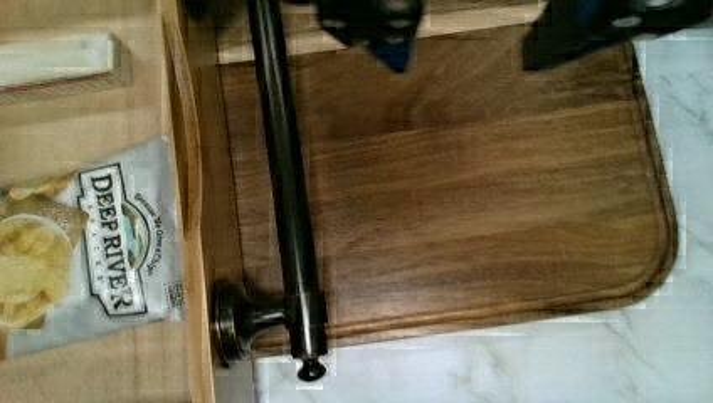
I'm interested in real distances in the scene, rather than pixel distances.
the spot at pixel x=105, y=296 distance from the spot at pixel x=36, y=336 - 5.1 cm
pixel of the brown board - x=470, y=202
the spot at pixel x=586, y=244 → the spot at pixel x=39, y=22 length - 44.0 cm
